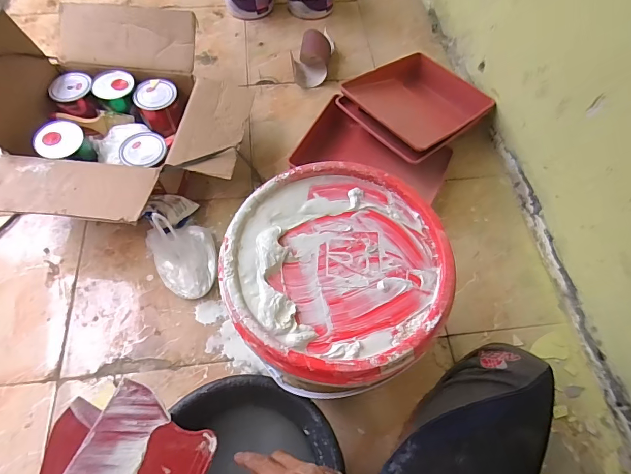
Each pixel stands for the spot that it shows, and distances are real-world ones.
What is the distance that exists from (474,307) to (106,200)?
2.699 ft

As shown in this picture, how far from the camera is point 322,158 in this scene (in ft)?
3.539

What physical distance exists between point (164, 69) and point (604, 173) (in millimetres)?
1006

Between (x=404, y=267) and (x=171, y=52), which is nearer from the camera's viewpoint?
(x=404, y=267)

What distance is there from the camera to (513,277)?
89.6cm

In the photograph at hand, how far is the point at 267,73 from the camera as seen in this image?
1217mm

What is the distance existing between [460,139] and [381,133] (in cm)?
30.9

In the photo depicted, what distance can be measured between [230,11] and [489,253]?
1169 millimetres

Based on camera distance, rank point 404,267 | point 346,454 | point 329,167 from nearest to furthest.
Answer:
point 404,267, point 329,167, point 346,454

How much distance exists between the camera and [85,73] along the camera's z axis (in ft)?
3.231

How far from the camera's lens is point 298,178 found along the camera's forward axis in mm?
575

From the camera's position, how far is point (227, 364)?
793 mm

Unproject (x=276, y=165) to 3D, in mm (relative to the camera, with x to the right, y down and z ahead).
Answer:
(-102, -188, 1016)

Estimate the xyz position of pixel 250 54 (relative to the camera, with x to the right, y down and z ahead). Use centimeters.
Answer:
(-21.4, -59.9, 126.8)

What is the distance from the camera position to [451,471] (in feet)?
1.501

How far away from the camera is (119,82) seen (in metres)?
0.962

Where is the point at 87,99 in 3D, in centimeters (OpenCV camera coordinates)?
(-57.4, -34.5, 97.4)

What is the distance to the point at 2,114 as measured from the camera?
861mm

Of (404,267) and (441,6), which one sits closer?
(404,267)

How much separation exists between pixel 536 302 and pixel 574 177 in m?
0.281

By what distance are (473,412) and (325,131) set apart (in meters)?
0.783

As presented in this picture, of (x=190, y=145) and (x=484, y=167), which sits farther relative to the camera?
(x=484, y=167)

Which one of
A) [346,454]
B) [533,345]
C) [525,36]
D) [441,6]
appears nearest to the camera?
[346,454]
